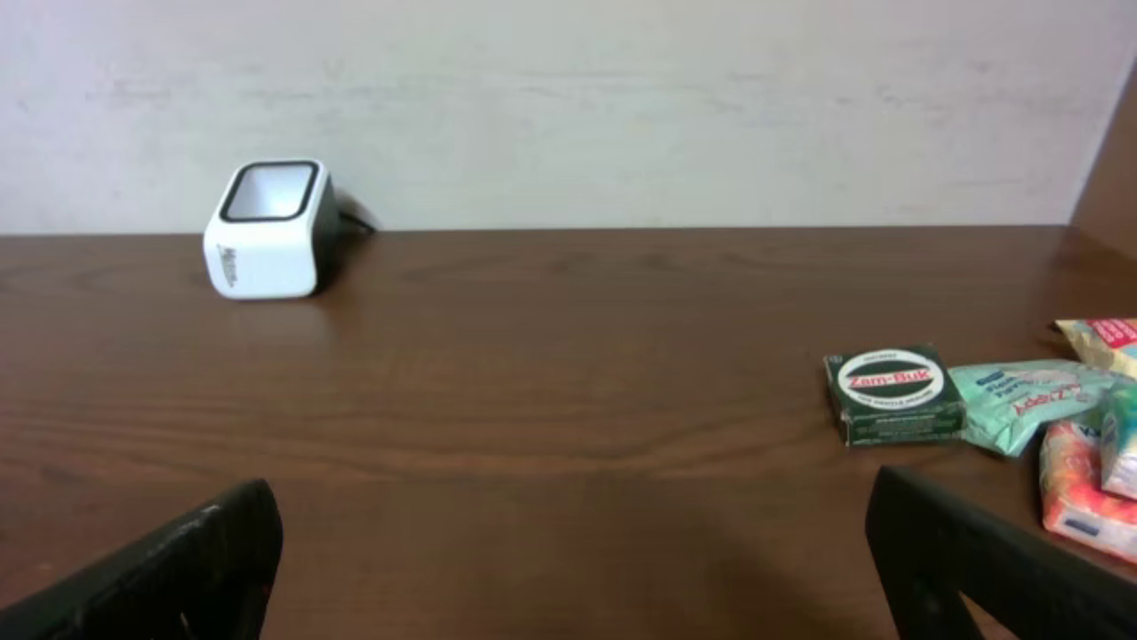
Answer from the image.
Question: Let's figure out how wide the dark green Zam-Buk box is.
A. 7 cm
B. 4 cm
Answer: A

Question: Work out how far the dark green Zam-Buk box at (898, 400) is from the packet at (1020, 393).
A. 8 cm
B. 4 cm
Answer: A

